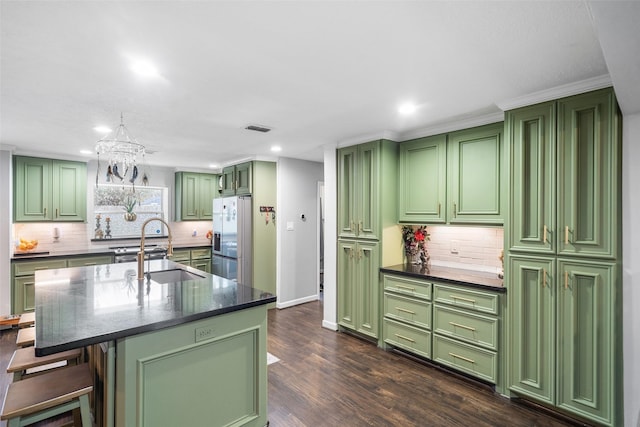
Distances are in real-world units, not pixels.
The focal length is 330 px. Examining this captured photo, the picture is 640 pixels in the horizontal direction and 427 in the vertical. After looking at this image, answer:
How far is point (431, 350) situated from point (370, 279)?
96 centimetres

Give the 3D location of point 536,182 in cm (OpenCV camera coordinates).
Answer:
(162, -23, 248)

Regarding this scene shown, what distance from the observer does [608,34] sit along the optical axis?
1.23 metres

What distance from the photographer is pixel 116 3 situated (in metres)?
1.40

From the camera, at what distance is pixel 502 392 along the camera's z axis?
2674 millimetres

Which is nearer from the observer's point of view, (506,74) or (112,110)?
(506,74)

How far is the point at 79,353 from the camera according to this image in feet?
7.18

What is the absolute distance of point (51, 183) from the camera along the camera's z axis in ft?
15.9

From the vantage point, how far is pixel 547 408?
246cm

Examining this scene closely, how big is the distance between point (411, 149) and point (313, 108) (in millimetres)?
1360

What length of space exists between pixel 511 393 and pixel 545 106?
221cm

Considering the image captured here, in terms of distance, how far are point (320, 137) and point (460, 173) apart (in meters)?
1.59

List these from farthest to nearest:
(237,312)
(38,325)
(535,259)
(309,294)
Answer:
(309,294)
(535,259)
(237,312)
(38,325)

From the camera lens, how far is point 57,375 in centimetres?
173

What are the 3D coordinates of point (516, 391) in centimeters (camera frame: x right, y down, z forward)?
(152, 138, 257)

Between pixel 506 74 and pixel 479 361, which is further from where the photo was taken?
pixel 479 361

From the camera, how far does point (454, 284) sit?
3004 millimetres

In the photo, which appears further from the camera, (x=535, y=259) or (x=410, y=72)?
(x=535, y=259)

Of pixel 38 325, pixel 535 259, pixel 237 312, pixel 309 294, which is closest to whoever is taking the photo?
pixel 38 325

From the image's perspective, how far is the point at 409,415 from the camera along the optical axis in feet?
7.90

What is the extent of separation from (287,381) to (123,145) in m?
2.44

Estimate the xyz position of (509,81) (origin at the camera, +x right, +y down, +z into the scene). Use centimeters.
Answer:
(127, -89, 223)

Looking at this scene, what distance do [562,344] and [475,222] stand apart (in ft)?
3.76
